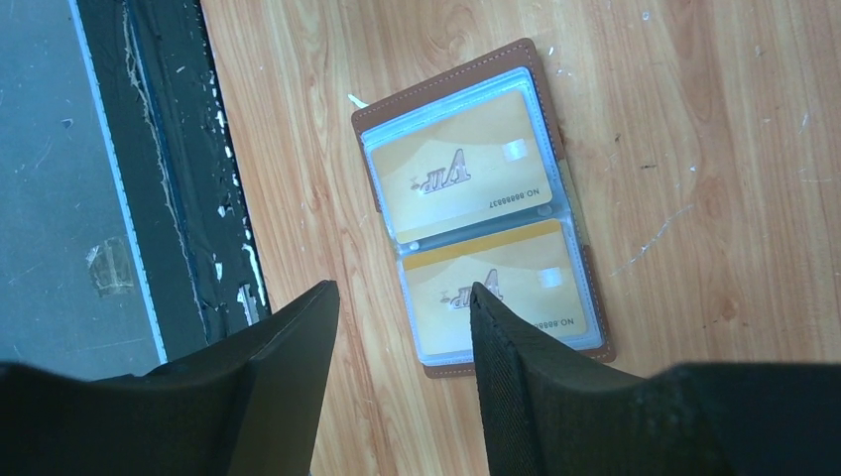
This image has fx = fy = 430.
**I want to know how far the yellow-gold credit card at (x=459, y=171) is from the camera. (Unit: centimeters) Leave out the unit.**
21.2

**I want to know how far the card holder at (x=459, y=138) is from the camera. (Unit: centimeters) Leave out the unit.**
21.0

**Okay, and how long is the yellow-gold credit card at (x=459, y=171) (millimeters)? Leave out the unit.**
84

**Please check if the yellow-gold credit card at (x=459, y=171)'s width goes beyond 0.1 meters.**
no

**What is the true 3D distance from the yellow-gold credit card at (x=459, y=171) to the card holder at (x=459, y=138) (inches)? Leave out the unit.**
0.6

